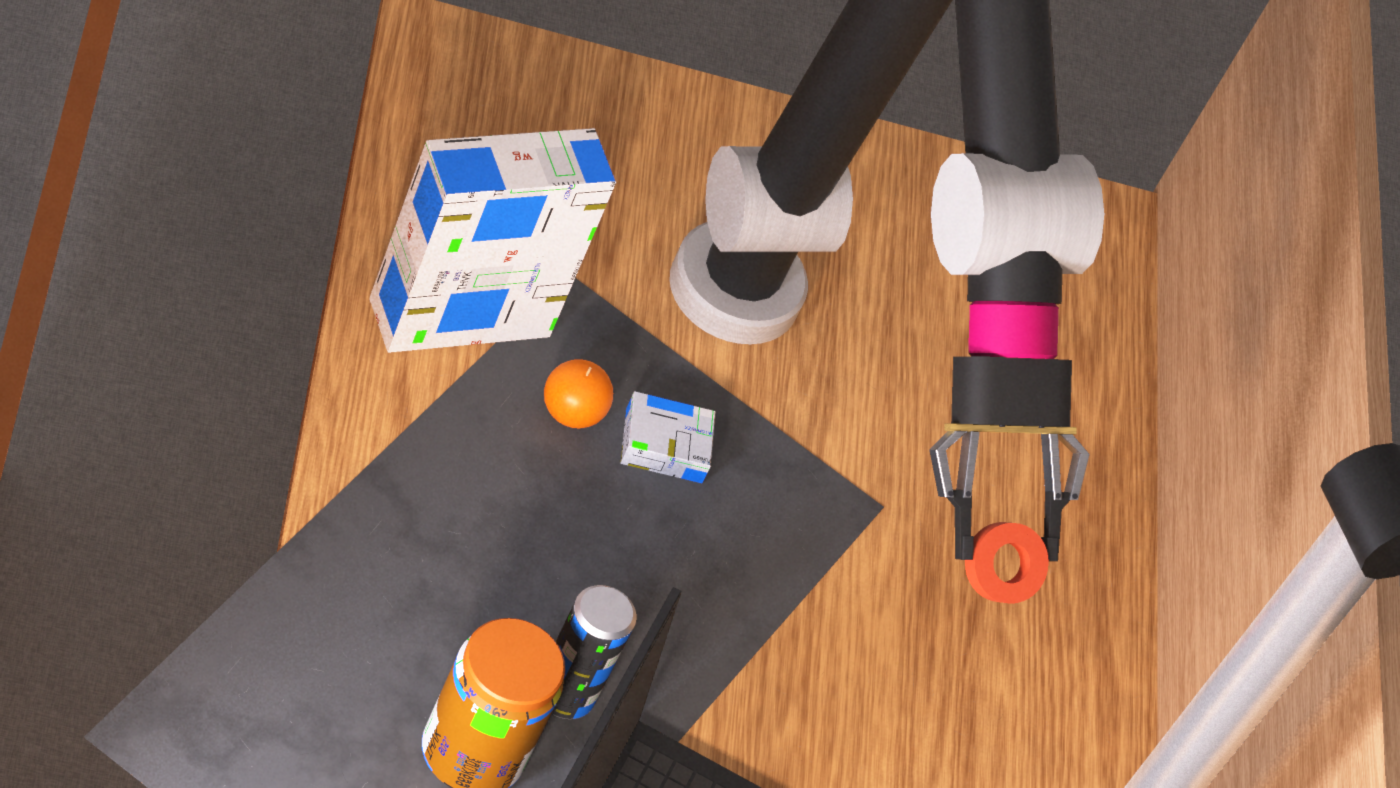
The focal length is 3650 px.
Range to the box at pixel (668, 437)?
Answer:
3.26 m
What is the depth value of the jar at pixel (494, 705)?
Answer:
2.91 m
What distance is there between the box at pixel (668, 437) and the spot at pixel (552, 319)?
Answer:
0.16 m
